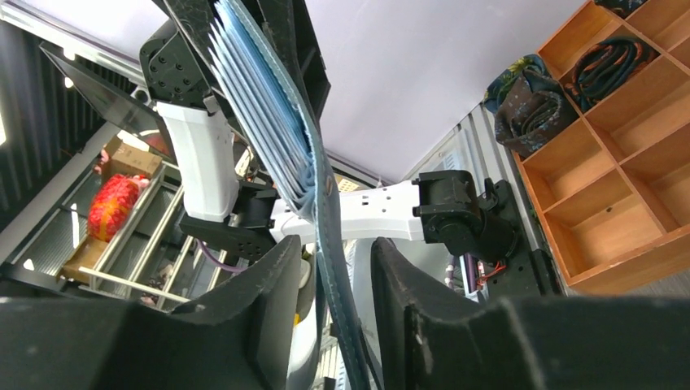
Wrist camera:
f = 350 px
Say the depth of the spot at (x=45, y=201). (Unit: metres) 3.528 m
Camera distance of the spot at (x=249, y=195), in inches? 19.0 in
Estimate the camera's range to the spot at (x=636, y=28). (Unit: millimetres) 388 mm
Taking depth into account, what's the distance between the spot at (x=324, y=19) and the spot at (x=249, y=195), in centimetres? 32.4 cm
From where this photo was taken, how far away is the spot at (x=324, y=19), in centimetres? 58.1 cm
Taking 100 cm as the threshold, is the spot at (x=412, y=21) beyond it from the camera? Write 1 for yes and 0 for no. 0
